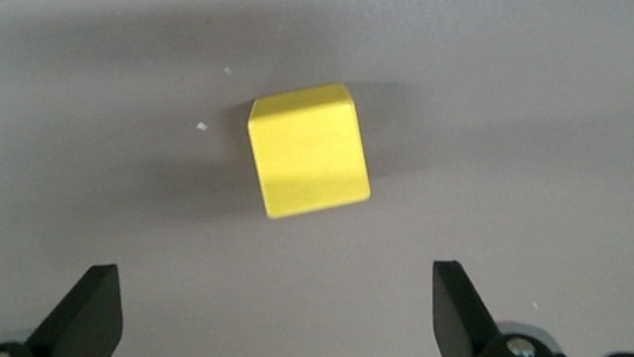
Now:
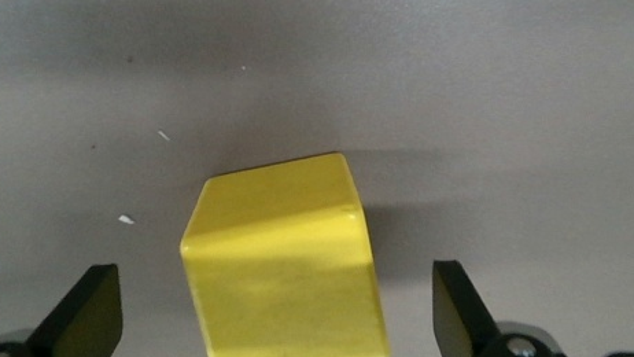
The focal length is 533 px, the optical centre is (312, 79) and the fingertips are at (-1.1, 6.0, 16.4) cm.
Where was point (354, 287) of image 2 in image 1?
[348, 149]
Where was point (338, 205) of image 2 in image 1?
[339, 100]
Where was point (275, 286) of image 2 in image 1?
[302, 147]
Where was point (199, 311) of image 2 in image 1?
[257, 161]
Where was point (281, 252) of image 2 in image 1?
[305, 127]
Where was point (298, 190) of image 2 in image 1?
[314, 97]
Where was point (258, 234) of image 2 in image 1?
[292, 116]
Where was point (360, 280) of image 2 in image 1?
[351, 145]
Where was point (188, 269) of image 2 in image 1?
[252, 136]
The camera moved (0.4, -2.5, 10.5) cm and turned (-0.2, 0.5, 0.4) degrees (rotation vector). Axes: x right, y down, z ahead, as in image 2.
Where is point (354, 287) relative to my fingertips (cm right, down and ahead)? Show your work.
In image 1: (348, 149)
Lens distortion: small
Corrected for the turn = (348, 149) rotated by (0.2, -0.5, -0.4) degrees = (344, 147)
Disparity in y = 147 - 287 = -140 px
Pixels from centre = 147 - 79 = 68 px
Depth = (focal length × move down - pixels from centre × move ahead) / disparity = (533 × (-2.5) - 68 × 10.5) / (-140) = (-1332.5 - 714) / (-140) = -2046.5 / (-140) = 14.6 cm
Right of the camera = (x - centre x) × depth / focal length = (354 - 312) × 14.6 / 533 = 1.2 cm
Down from the camera = (y - centre y) × depth / focal length = (287 - 79) × 14.6 / 533 = 5.7 cm
From the fingertips = (right, down, depth) - fingertips = (1.2, 5.7, 14.6) - (-1.1, 6.0, 16.4) = (2.3, -0.3, -1.8) cm
Between the fingers? maybe
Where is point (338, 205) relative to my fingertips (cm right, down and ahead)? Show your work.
In image 1: (339, 100)
Lens distortion: small
Corrected for the turn = (339, 100) rotated by (0.2, -0.5, -0.4) degrees = (334, 98)
Disparity in y = 98 - 205 = -107 px
Pixels from centre = 98 - 79 = 19 px
Depth = (focal length × move down - pixels from centre × move ahead) / disparity = (533 × (-2.5) - 19 × 10.5) / (-107) = (-1332.5 - 199.5) / (-107) = -1532 / (-107) = 14.3 cm
Right of the camera = (x - centre x) × depth / focal length = (338 - 312) × 14.3 / 533 = 0.7 cm
Down from the camera = (y - centre y) × depth / focal length = (205 - 79) × 14.3 / 533 = 3.4 cm
From the fingertips = (right, down, depth) - fingertips = (0.7, 3.4, 14.3) - (-1.1, 6.0, 16.4) = (1.8, -2.6, -2.1) cm
Between the fingers? no
